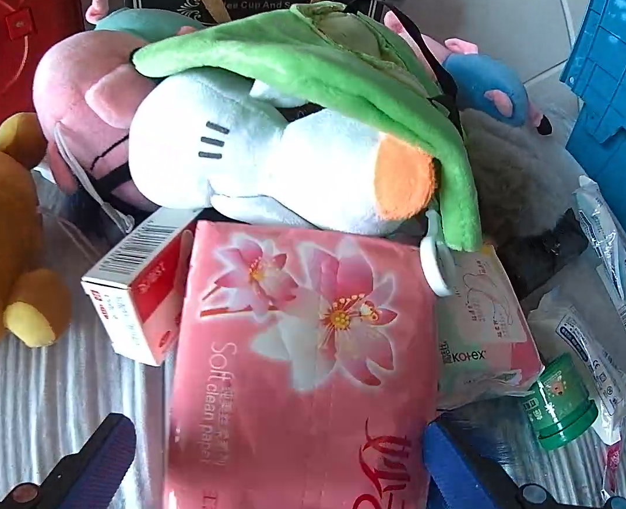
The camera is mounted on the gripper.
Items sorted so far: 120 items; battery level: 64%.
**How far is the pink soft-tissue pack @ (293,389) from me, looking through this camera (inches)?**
4

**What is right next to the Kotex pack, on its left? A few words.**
The pink tissue pack.

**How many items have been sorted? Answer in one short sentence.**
120 items have been sorted so far.

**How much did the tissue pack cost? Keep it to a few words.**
Can't tell from the photo.

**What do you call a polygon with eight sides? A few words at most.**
An octagon.

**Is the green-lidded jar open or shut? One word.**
Shut

